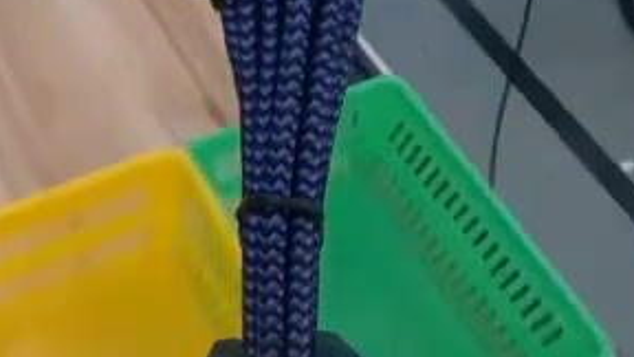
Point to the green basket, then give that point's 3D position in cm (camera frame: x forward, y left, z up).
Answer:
(461,276), at (33.3, -6.3, -4.5)

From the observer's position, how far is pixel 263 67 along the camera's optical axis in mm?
103

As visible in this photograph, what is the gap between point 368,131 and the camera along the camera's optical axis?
0.35 m

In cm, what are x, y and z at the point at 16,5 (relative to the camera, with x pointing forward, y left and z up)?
(38.8, 16.8, 9.7)

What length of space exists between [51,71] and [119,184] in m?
0.13

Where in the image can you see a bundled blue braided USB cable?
(278,89)

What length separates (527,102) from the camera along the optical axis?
1680 mm

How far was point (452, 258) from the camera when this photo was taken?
1.096 ft

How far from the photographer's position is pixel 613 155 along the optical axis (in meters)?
1.65

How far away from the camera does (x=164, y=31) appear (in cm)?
40.2

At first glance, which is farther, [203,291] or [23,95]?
[23,95]

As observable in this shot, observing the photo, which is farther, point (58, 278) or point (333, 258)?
point (333, 258)

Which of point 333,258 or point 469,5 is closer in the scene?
point 333,258

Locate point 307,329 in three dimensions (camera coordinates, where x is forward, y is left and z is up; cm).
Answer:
(9.9, 0.2, -2.1)

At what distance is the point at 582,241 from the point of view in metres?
1.49

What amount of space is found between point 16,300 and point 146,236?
0.199ft

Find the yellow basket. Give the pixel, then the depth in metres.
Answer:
[80,320], 0.290 metres

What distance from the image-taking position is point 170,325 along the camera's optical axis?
30.0 centimetres

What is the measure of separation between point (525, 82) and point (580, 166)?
235mm

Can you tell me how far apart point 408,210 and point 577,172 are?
1341 millimetres
